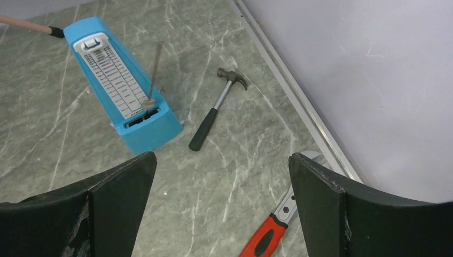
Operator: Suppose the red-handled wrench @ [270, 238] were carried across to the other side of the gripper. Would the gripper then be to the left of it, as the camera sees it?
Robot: no
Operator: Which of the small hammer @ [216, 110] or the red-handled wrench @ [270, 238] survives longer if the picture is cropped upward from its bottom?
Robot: the small hammer
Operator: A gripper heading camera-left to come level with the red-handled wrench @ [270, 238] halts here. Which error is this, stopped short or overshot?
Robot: overshot
